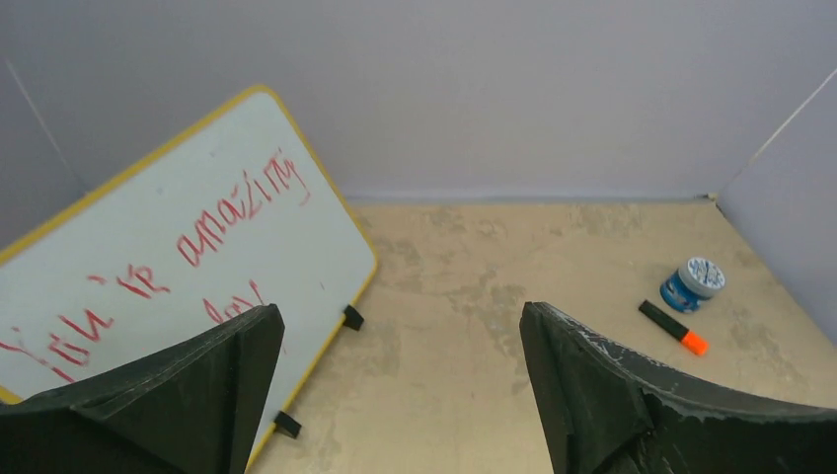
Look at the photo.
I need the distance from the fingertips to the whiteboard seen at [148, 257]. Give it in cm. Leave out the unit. 30.6
